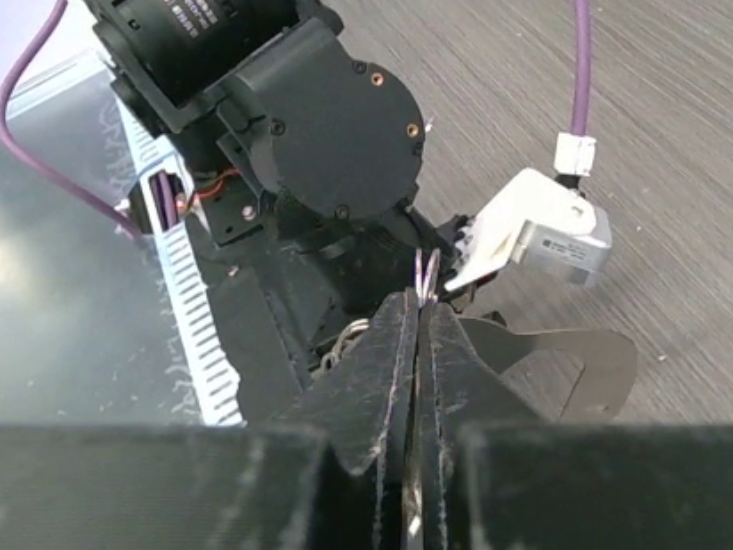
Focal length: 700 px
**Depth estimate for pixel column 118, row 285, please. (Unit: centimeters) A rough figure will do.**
58 cm

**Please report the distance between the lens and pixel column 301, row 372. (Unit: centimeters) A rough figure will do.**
47 cm

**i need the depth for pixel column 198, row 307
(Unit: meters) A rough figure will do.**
0.54 m

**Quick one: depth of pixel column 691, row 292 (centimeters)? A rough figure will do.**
41 cm

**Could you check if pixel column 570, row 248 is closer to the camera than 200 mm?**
nope

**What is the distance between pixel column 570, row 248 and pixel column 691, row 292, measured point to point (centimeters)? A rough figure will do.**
16 cm

